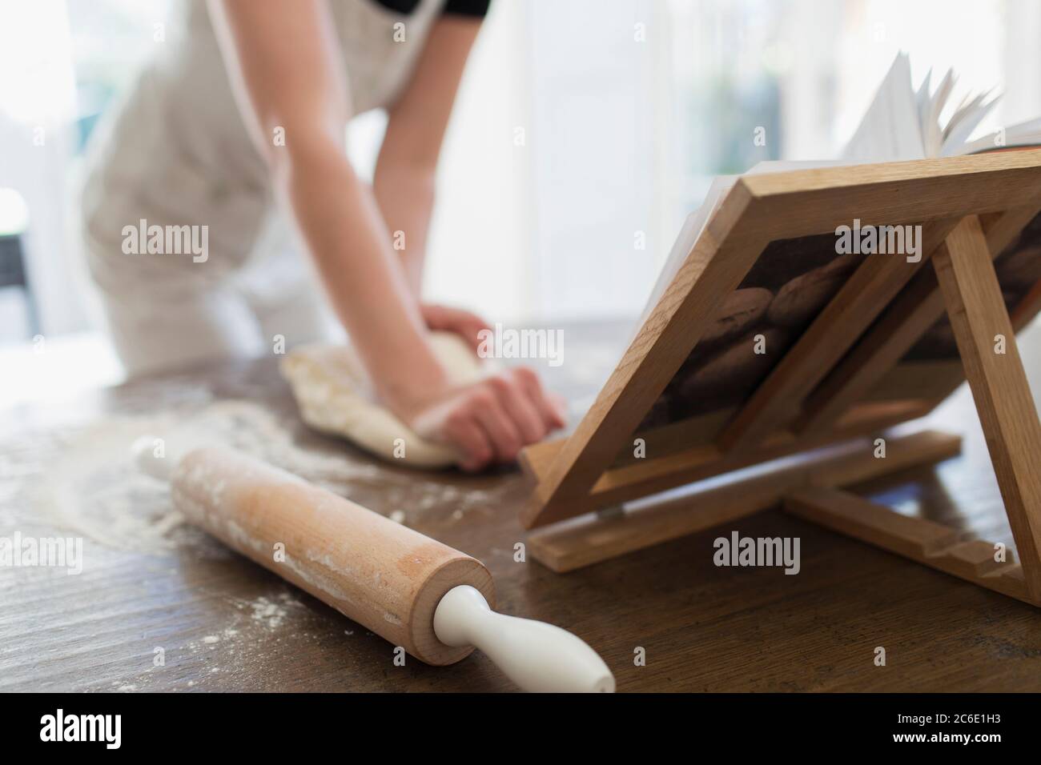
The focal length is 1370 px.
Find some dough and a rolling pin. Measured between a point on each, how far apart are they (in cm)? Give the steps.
Dough: pixel (356, 405), depth ≈ 119.9 cm
Rolling pin: pixel (371, 566), depth ≈ 82.0 cm
Gap in the image plane ≈ 10.6 cm
Depth gap = 119.9 − 82.0 = 37.9 cm
Total distance = √(gap in the image plane² + depth gap²) = √(10.6² + 37.9²) = 39.4 cm
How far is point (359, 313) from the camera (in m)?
1.136
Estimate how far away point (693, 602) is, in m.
0.870
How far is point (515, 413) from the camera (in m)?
1.120
